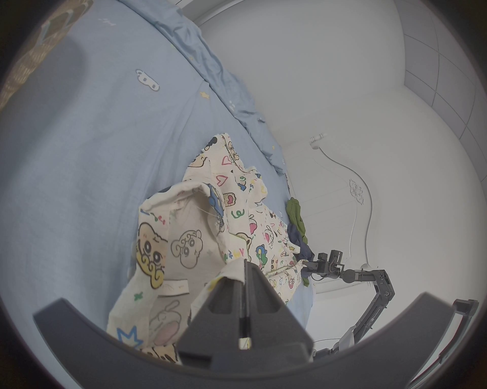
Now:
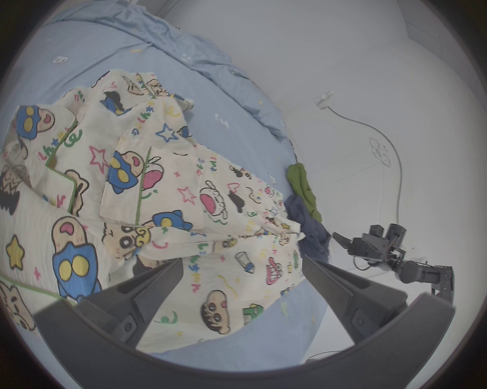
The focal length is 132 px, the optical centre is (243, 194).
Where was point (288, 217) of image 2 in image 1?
[292, 242]
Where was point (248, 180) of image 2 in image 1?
[275, 219]
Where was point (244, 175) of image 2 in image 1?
[273, 216]
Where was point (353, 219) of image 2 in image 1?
[331, 243]
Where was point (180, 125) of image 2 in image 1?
[263, 197]
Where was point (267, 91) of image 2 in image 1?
[268, 122]
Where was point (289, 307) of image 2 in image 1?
[294, 300]
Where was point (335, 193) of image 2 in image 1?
[317, 222]
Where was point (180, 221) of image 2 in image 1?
[264, 250]
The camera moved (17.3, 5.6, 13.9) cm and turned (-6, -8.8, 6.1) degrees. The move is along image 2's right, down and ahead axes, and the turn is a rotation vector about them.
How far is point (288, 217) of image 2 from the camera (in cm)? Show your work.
In image 1: (292, 242)
Lens distortion: small
Corrected for the turn = (292, 242) rotated by (6, 8.8, -6.1) degrees = (319, 223)
Disparity in x = 319 − 288 = 31 px
Pixels from centre = 319 − 243 = 76 px
Depth = (focal length × move right − pixels from centre × move ahead) ÷ disparity = (132 × 17.3 − 76 × 13.9) ÷ 31 = (2283.6 − 1056.4) ÷ 31 = 1227.2 ÷ 31 = 39.6 cm
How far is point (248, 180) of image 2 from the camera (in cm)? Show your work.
In image 1: (275, 219)
Lens distortion: small
Corrected for the turn = (275, 219) rotated by (6, 8.8, -6.1) degrees = (299, 201)
Disparity in x = 299 − 248 = 51 px
Pixels from centre = 299 − 243 = 56 px
Depth = (focal length × move right − pixels from centre × move ahead) ÷ disparity = (132 × 17.3 − 56 × 13.9) ÷ 51 = (2283.6 − 778.4) ÷ 51 = 1505.2 ÷ 51 = 29.5 cm
